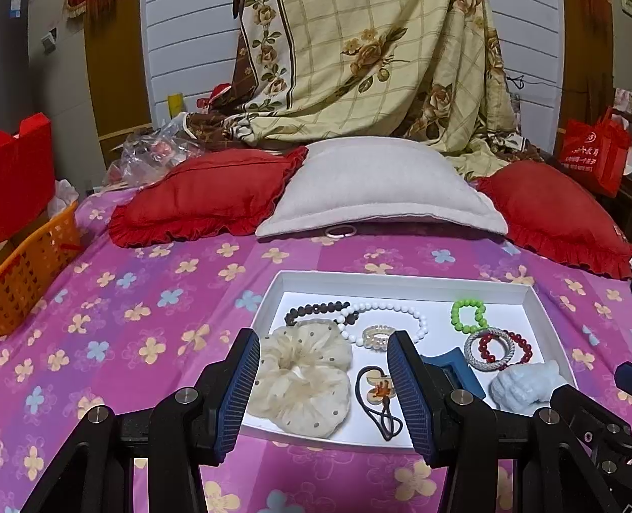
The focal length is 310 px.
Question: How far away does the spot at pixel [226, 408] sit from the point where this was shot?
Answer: 76 mm

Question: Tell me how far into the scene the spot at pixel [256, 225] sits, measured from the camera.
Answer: 537 mm

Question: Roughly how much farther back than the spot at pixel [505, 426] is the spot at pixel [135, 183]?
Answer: 727 mm

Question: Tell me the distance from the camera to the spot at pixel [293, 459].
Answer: 221 mm

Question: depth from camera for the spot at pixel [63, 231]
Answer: 431 mm

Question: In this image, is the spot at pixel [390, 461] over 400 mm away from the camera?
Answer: no

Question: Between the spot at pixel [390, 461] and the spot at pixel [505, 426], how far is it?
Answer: 195 mm

